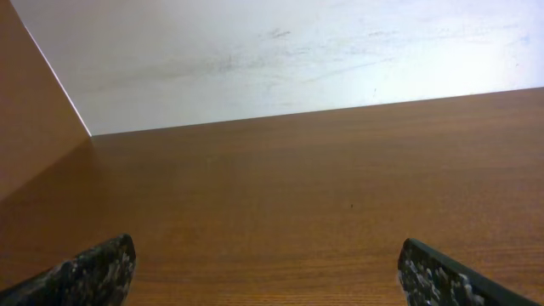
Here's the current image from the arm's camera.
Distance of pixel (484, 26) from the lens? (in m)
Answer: Looks like 0.503 m.
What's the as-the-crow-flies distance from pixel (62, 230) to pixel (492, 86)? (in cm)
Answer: Somewhere around 80.7 cm.
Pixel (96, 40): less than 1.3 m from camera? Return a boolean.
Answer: true
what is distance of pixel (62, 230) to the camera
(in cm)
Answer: Depth: 39.1 cm.
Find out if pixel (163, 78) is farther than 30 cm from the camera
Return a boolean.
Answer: true
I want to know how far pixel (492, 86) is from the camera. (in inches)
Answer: It's roughly 21.9 in from the lens.
